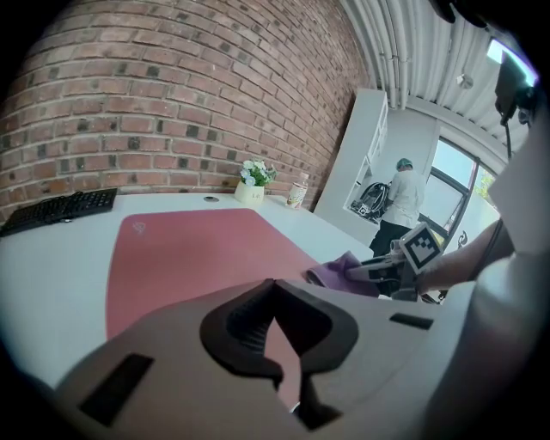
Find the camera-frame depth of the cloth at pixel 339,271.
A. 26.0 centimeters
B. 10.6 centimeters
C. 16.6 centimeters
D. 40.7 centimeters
A.
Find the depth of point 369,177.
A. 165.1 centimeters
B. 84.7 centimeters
A.
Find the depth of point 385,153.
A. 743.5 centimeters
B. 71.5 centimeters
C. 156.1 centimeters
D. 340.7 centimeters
C.
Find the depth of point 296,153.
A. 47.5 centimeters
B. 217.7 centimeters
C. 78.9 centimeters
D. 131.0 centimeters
C.
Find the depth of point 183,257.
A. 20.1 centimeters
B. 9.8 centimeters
A.
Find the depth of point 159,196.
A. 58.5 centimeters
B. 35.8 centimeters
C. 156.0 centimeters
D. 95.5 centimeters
B.
